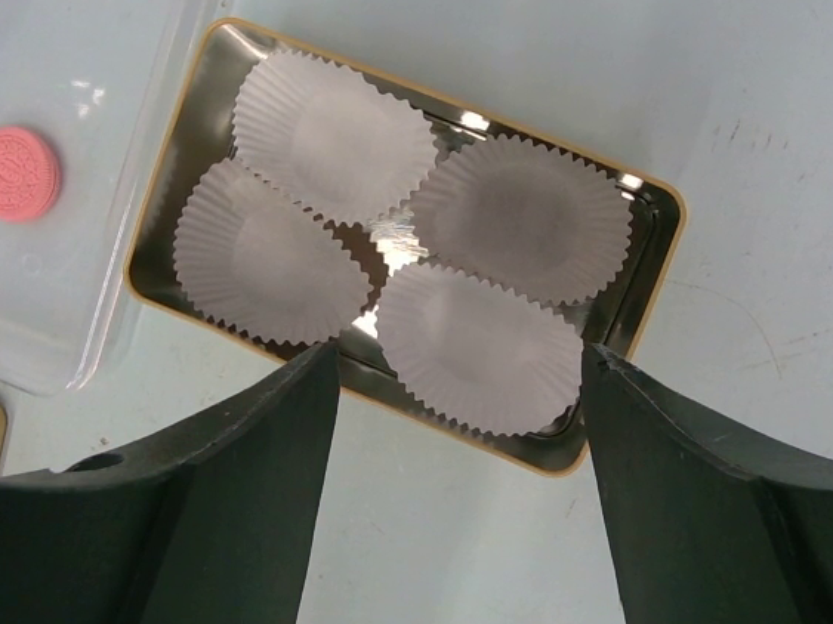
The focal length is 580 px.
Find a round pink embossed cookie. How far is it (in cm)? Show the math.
Position in the image: (19, 164)
Edge pixels: (21, 129), (21, 221)
Size in the image = 221 - 129 = 92 px
Real size ≈ 4.3 cm
Depth = focal length × real size / size in the image = 580 × 4.3 / 92 = 27.1 cm
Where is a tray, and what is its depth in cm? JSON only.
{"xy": [197, 142], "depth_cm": 23.1}
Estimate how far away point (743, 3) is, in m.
0.238
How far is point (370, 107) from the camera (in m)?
0.224
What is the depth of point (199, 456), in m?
0.078
